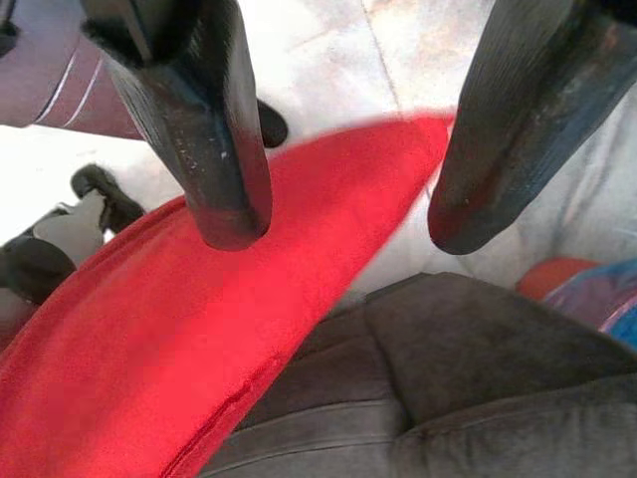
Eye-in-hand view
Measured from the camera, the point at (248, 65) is 6.9 centimetres away.
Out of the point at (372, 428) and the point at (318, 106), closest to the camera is the point at (372, 428).
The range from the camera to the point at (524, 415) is 30.4 centimetres.
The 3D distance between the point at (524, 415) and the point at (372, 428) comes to 16.4 centimetres.
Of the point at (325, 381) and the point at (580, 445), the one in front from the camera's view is the point at (580, 445).
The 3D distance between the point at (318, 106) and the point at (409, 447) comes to 53.4 centimetres.
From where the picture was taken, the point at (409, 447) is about 34.8 centimetres away.
